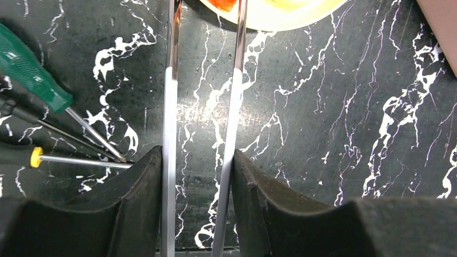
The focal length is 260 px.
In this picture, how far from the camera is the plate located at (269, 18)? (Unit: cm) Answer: I'd estimate 22.2 cm.
